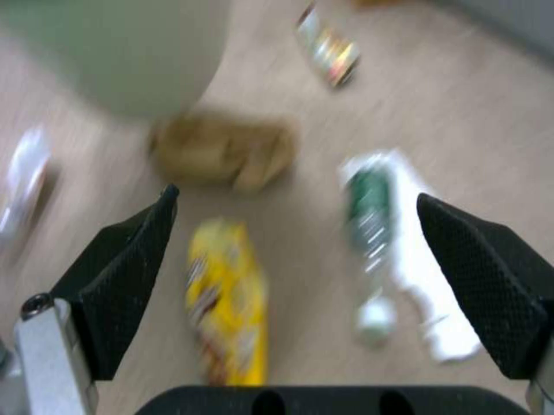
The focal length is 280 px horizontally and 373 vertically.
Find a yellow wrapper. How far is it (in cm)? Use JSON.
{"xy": [224, 332], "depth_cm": 26.2}
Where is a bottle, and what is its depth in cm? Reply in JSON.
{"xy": [375, 254], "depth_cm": 34.1}
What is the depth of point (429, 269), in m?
0.34
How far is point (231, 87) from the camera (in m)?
0.52
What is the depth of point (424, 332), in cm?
29.7
